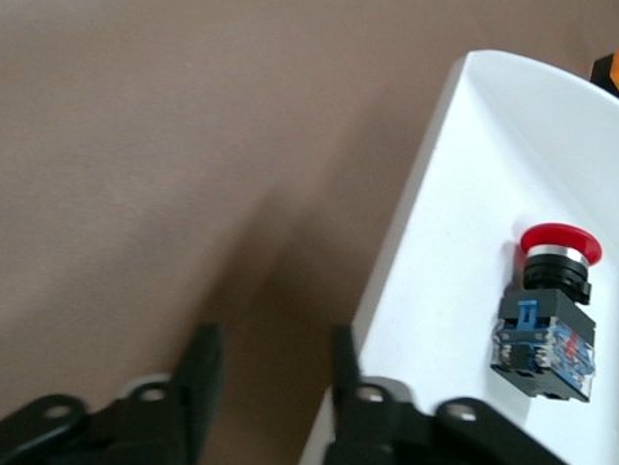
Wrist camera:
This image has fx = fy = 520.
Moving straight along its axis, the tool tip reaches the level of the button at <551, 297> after 7.5 cm.
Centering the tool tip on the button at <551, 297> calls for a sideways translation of 12.3 cm to the right.
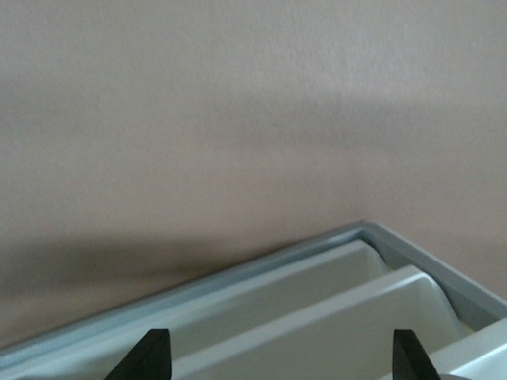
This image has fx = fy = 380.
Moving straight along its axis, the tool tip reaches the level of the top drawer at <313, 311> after 3.7 cm.
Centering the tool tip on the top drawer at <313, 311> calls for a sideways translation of 1.4 cm to the right.
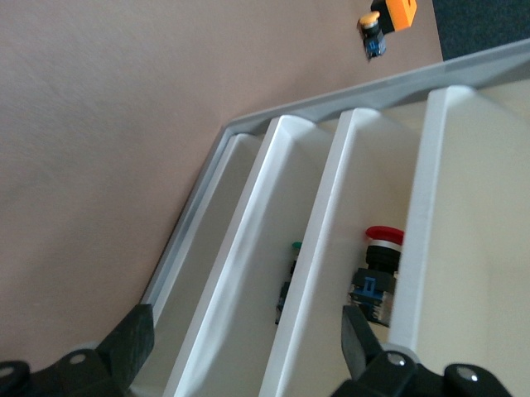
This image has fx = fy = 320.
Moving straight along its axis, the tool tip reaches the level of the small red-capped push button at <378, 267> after 10.9 cm.
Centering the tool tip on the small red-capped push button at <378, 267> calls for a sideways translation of 10.5 cm to the right.
